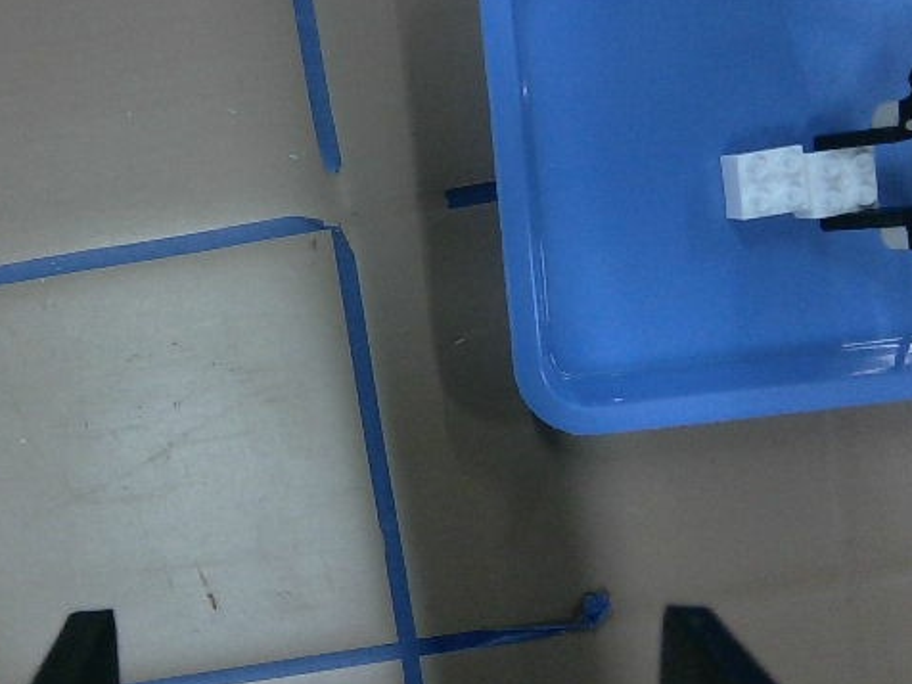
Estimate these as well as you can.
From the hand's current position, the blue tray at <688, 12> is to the right.
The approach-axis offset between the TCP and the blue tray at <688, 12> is 30.3 cm.
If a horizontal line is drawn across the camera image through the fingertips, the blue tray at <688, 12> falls above it.
